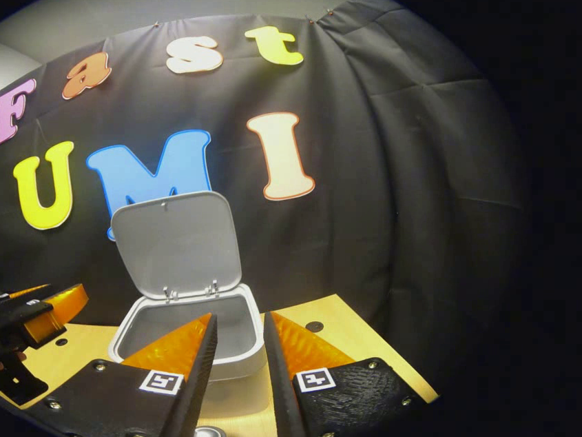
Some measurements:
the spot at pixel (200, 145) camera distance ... 20 inches.
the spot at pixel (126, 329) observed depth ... 8 inches.
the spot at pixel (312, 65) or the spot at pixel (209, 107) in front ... The spot at pixel (209, 107).
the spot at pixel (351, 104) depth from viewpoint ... 26 inches.
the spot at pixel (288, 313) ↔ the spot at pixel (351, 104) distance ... 32 inches.
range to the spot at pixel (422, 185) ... 24 inches.
